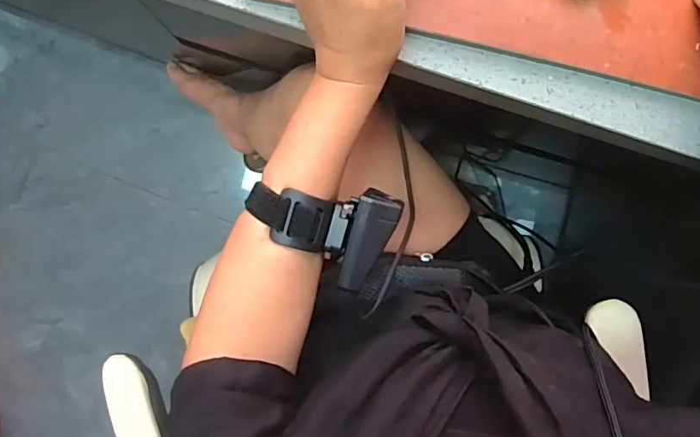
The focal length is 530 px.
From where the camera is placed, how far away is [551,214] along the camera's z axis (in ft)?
3.673

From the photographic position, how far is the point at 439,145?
3.631 feet

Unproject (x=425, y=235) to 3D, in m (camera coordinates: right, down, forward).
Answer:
(0.075, 0.018, 0.529)

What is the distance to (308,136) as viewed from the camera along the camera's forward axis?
1.089 ft

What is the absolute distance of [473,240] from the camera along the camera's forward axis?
587 millimetres

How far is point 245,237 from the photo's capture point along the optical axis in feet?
1.118

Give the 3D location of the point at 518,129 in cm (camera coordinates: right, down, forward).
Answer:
(34.1, -17.9, 101.1)

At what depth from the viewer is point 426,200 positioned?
0.542 meters

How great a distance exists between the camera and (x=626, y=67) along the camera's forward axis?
0.353 metres

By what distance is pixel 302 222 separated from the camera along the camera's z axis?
33.4 centimetres

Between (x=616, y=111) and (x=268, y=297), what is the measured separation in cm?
29.5

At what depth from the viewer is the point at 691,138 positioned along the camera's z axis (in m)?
0.367

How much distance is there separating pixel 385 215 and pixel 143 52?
99.2cm

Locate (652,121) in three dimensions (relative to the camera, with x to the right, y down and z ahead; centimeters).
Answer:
(24.3, -7.3, 36.7)

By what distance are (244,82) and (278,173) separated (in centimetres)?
68.9
